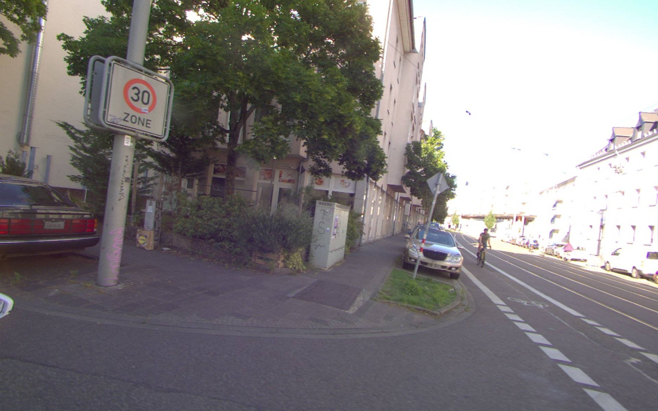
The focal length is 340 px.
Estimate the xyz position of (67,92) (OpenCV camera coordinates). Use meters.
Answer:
(-14.48, -6.45, 18.59)

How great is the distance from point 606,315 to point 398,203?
25.8 m

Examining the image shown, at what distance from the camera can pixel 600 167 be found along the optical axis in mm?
36517

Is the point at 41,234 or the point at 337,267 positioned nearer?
the point at 41,234

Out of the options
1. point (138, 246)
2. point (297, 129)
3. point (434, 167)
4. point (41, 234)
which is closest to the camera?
point (41, 234)

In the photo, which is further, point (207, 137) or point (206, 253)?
point (207, 137)

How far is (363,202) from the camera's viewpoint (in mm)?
15912

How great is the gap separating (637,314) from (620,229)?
29.3 m

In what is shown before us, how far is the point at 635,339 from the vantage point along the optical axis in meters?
6.23

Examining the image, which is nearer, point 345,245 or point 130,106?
point 130,106

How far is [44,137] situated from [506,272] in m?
24.0

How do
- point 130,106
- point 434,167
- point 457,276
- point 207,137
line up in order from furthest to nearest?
point 434,167 → point 207,137 → point 457,276 → point 130,106

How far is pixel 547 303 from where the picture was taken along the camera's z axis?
28.9ft

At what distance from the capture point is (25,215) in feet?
16.6

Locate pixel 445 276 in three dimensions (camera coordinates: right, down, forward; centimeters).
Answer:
(391, 202, 1146)

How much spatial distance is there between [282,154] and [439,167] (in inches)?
640

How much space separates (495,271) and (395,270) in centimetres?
707

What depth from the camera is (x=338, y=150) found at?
25.8 feet

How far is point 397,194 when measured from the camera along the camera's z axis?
31077 millimetres

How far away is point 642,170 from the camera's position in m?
29.0

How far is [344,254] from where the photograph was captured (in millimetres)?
10401

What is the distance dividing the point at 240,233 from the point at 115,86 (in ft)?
11.3

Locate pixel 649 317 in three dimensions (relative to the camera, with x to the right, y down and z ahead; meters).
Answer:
(8.00, 2.49, 8.49)
